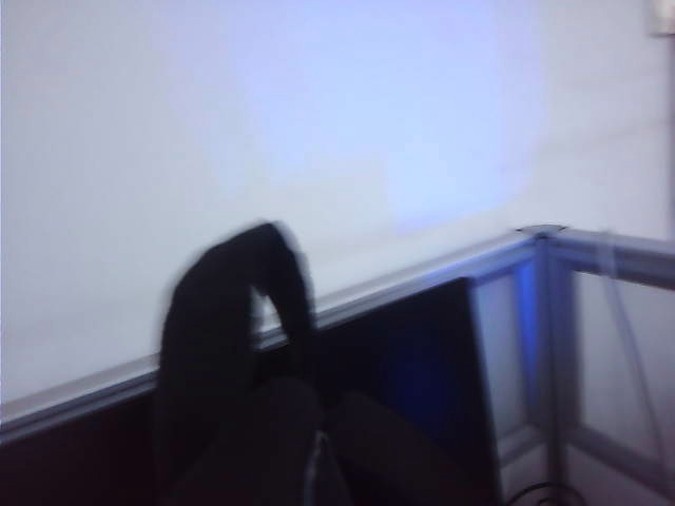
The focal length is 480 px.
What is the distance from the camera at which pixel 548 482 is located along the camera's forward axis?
29.76 inches

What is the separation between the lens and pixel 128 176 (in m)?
0.438

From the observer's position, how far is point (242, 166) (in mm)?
492

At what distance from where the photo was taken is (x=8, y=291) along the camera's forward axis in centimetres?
40.3

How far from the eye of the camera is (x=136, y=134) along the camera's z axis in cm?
43.8

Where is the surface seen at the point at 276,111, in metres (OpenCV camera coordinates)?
(-0.073, -0.151, 0.504)

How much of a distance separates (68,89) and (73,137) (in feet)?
0.132

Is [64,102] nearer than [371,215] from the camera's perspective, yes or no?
Yes

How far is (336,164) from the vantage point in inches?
21.65

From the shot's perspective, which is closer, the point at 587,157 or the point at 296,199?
the point at 296,199

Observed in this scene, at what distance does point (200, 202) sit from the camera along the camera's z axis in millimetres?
474

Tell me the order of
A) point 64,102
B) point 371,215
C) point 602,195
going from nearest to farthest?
1. point 64,102
2. point 371,215
3. point 602,195

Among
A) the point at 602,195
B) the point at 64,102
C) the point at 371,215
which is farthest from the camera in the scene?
the point at 602,195

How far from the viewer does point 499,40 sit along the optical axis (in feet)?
2.129

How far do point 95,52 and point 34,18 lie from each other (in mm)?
50

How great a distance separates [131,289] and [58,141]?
14.2 centimetres

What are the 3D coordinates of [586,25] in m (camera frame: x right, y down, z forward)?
(0.368, -0.350, 0.736)

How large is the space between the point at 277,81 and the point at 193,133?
106 mm

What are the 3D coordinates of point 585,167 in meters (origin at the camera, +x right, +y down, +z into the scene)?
(0.390, -0.142, 0.784)

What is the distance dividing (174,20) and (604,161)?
27.45 inches

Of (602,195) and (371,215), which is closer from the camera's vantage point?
(371,215)

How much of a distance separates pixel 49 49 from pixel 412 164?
39.4cm

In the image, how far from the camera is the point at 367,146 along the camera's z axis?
56.8 cm
